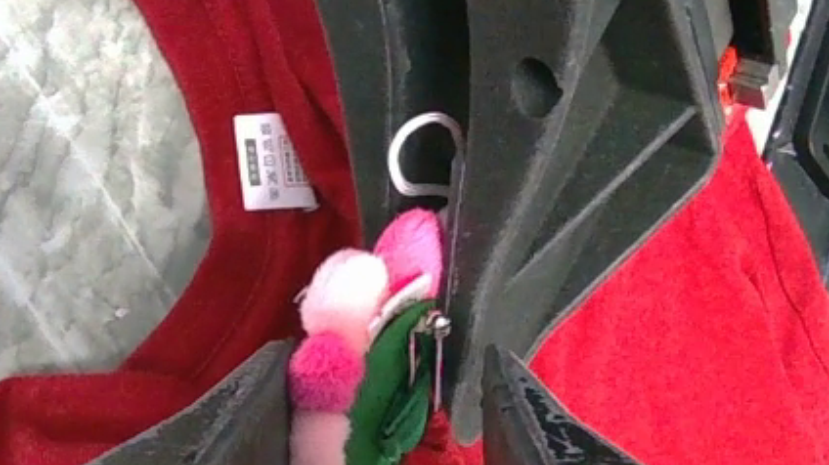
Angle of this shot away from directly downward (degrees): 37
